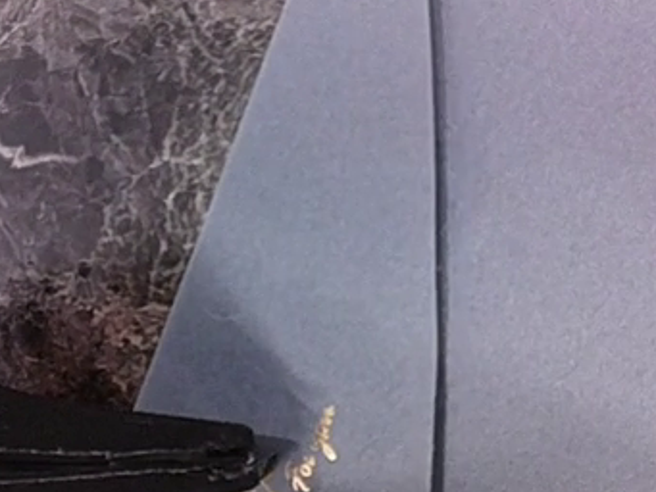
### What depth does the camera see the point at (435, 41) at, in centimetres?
Approximately 10.3 cm.

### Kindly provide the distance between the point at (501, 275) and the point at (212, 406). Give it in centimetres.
About 5.1 cm.

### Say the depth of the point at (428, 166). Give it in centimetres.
The depth is 10.0 cm.

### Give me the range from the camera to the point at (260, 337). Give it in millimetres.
Depth: 106 mm.

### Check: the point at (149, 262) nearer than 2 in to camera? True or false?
False

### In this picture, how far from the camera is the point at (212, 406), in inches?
I'd estimate 4.2 in.

